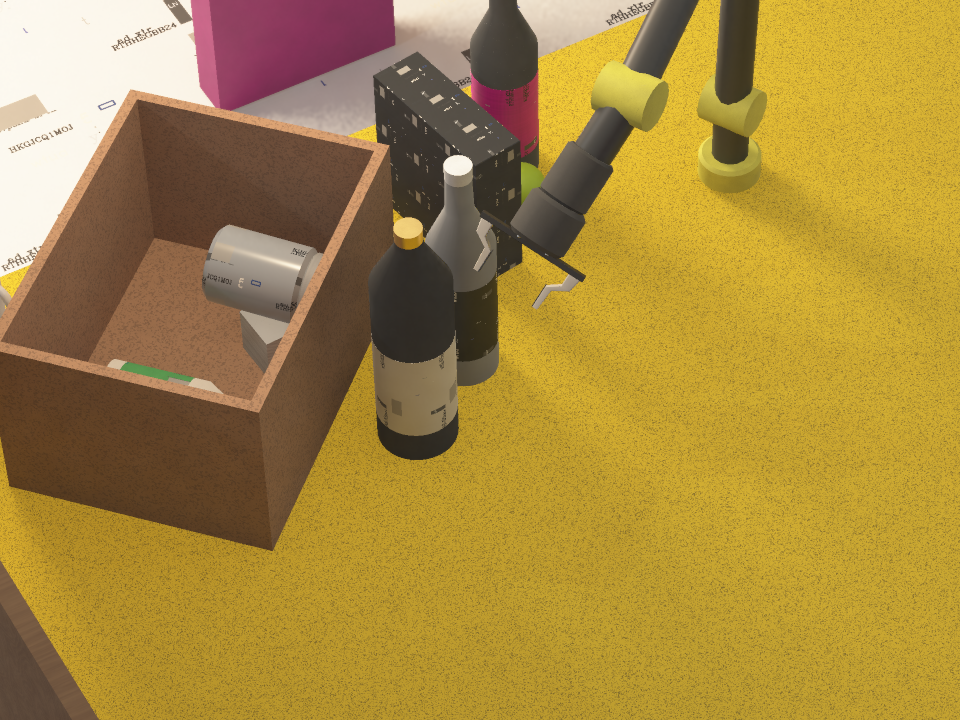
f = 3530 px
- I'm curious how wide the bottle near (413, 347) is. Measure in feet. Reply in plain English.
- Something like 0.3 feet.
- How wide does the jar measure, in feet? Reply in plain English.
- Roughly 0.4 feet.
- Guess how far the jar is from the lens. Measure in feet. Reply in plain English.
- 12.4 feet from the camera.
